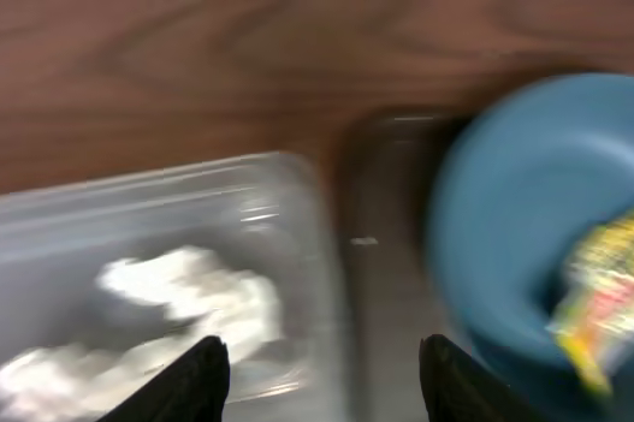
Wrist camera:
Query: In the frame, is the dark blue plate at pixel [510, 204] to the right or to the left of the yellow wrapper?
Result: left
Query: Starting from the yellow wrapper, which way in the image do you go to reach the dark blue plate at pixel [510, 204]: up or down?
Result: up
